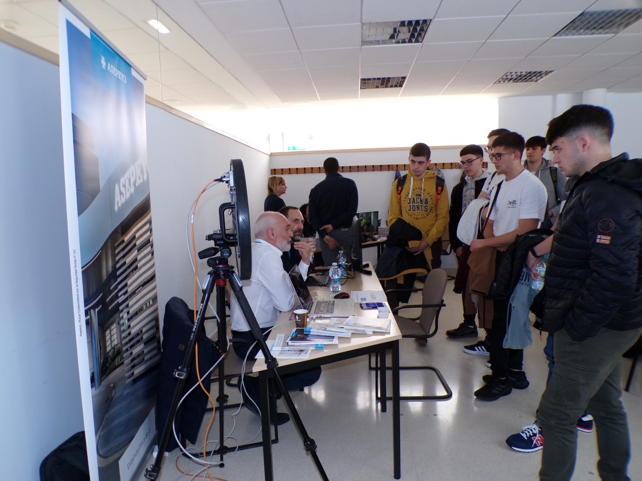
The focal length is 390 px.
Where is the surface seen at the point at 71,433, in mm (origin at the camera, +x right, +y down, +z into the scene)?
(-1032, 799, 1600)

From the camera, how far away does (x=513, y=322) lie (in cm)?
227

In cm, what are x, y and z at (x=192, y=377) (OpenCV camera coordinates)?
(-65, 69, 194)

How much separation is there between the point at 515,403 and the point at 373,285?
117cm

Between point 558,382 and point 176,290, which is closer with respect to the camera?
point 558,382

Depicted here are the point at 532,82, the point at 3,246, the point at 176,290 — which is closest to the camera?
the point at 3,246

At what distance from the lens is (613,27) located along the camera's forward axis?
4.11m

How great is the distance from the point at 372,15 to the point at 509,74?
2882mm

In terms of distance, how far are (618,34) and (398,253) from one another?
358 centimetres

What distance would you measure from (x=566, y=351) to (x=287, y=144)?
6622 mm

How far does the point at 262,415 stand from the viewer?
1.60 m

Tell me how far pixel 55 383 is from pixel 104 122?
3.35 ft

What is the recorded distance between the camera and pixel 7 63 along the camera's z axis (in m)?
1.27

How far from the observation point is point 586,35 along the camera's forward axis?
4219 mm

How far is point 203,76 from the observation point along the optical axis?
414cm

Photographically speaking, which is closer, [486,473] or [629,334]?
[629,334]

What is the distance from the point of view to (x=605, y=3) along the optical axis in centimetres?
350

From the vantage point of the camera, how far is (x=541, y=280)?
7.11ft

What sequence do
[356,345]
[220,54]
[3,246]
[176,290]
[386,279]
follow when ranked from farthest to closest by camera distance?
1. [220,54]
2. [386,279]
3. [176,290]
4. [356,345]
5. [3,246]

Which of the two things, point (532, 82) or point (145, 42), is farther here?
point (532, 82)

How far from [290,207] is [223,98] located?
1994mm

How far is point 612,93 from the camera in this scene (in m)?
6.73

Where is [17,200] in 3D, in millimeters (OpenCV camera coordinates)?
(-1041, -139, 1324)
